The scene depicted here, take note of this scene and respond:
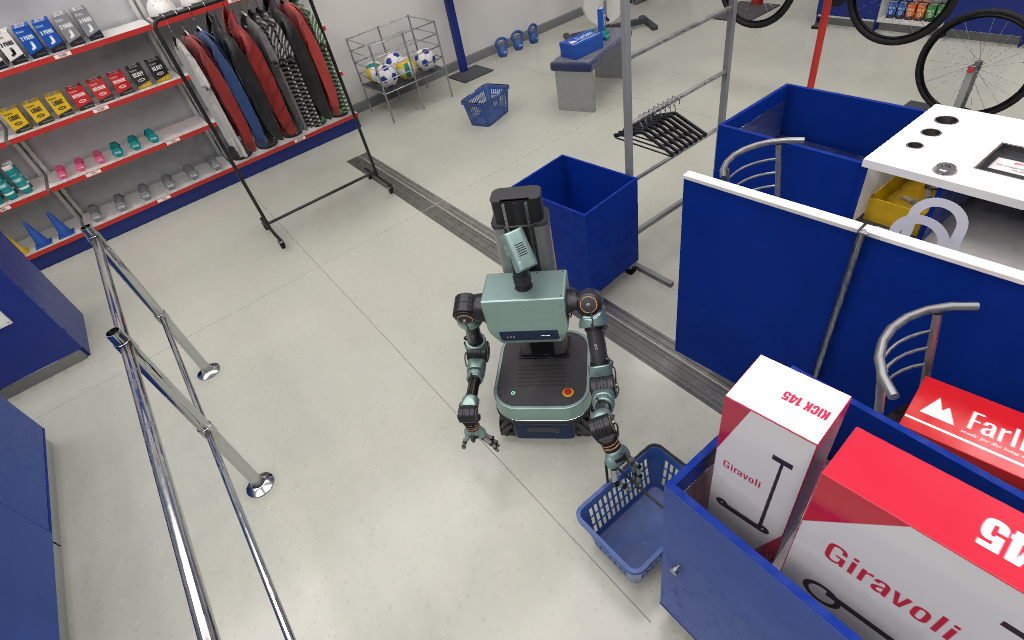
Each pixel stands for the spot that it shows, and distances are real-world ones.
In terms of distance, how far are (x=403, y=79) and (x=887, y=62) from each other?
14.372 ft

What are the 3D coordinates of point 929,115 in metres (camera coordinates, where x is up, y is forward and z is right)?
(0.809, 2.116, 1.652)

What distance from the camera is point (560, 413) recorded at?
222.1cm

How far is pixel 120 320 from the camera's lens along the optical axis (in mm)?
1939

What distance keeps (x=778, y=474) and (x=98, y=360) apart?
3.928 m

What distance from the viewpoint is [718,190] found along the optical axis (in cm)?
185.8

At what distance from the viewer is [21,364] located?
323.2cm

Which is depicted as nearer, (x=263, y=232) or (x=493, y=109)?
(x=263, y=232)

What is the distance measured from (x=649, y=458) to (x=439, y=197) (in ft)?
9.184

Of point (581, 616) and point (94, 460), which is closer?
point (581, 616)

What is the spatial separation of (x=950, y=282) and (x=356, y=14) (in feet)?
18.366

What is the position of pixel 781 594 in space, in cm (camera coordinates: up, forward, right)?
(-54.8, 106.8, 53.8)

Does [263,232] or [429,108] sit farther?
[429,108]

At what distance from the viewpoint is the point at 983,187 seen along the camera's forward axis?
174.6 centimetres

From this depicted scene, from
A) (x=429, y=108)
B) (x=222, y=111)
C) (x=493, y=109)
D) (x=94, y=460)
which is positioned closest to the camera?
(x=94, y=460)

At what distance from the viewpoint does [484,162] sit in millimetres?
4453

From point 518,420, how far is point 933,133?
6.474 feet

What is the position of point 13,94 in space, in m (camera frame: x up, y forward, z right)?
(1.732, 4.107, -3.829)

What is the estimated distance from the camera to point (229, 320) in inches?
136.53

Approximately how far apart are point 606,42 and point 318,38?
2545 mm

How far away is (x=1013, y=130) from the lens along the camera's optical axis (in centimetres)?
194.6

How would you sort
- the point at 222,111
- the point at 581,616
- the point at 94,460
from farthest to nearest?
the point at 222,111
the point at 94,460
the point at 581,616

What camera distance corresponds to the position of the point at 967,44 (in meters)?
4.485
